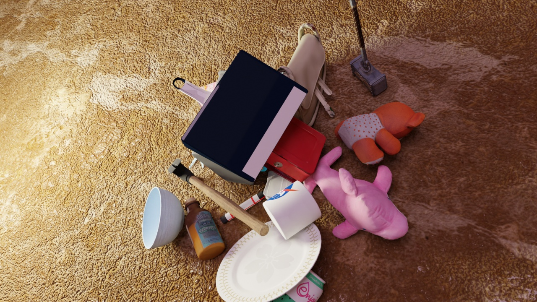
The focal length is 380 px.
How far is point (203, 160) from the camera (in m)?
0.896
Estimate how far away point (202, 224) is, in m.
0.900
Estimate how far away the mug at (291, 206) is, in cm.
83.1
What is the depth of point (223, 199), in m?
0.897
